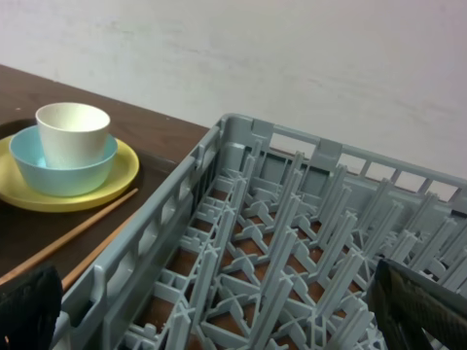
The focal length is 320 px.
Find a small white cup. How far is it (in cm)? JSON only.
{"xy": [73, 122], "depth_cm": 36.9}
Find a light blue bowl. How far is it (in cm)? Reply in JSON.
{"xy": [60, 183], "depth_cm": 34.5}
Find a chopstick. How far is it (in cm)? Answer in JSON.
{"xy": [41, 256], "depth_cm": 28.7}
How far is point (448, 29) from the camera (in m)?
0.453
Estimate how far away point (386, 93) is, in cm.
51.1
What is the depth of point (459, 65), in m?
0.466
